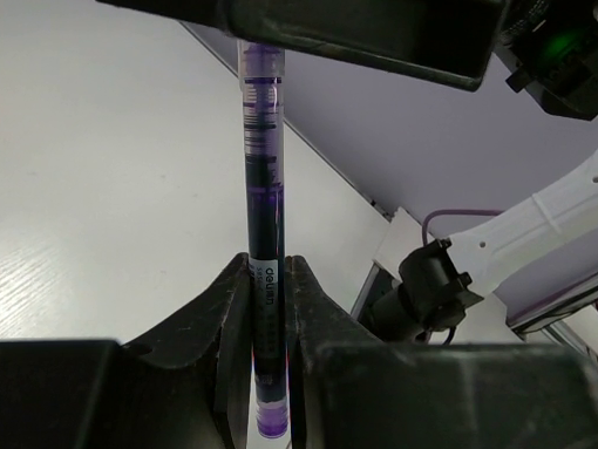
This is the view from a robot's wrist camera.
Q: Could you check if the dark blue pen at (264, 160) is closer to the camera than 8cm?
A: no
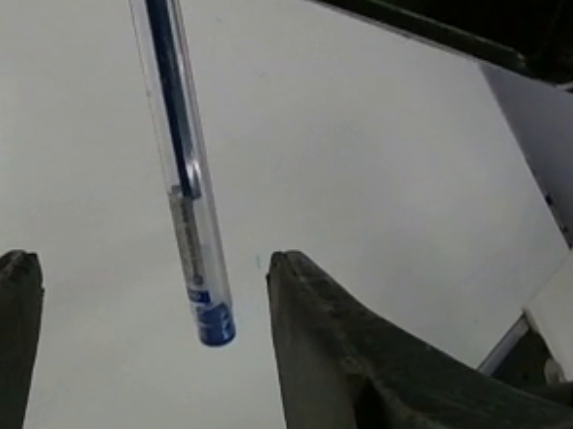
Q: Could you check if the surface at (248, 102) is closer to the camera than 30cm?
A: no
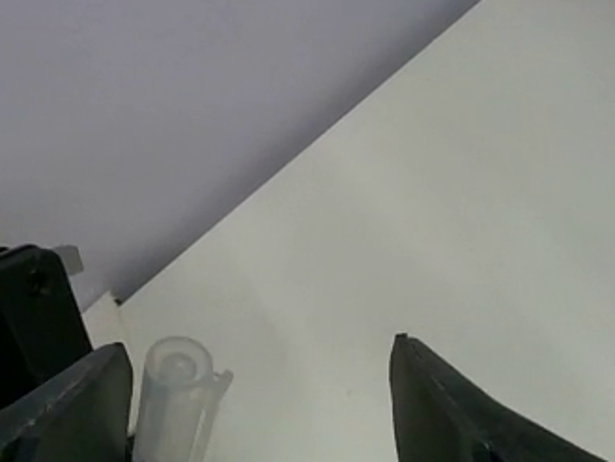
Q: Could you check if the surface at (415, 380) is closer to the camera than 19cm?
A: yes
